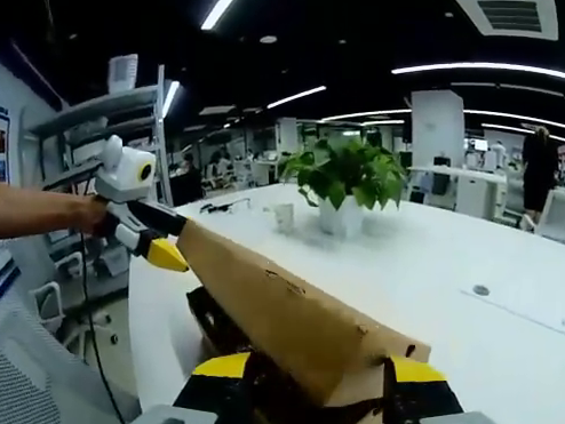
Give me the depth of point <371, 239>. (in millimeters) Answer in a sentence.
Point <371, 239> sits 673mm from the camera.
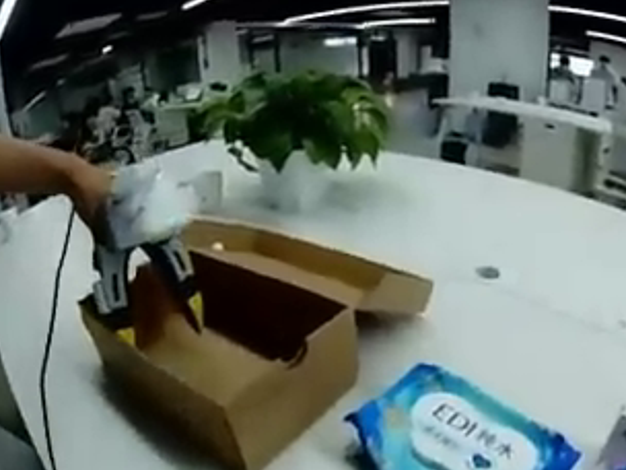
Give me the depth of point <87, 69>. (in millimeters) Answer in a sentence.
Point <87, 69> sits 5359mm from the camera.
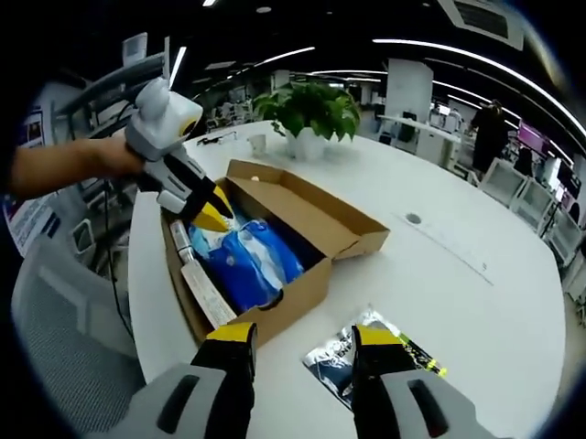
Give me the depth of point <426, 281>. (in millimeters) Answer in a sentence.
Point <426, 281> sits 272mm from the camera.
